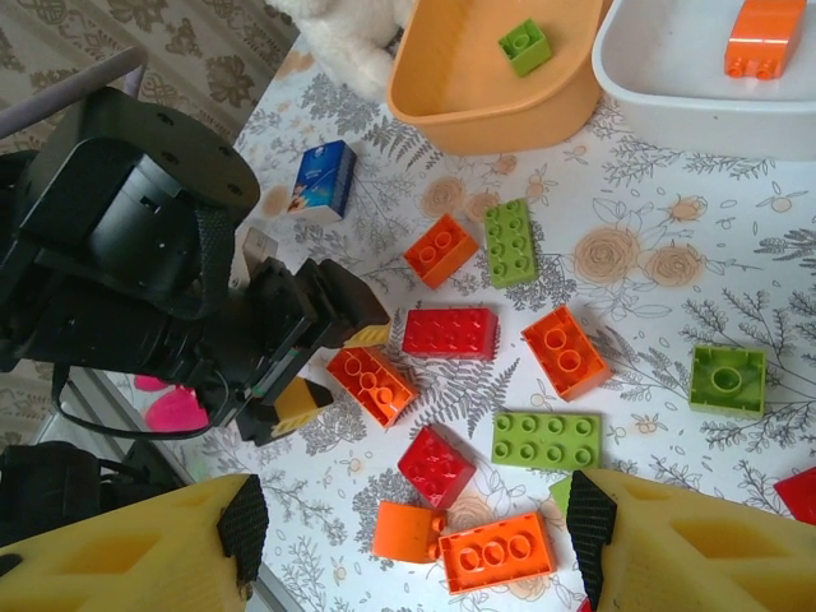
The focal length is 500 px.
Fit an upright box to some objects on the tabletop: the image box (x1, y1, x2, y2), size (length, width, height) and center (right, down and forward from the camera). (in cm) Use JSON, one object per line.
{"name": "red toy brick", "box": [398, 426, 476, 510], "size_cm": [4.2, 3.5, 2.2], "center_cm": [2.0, 10.4, 31.8]}

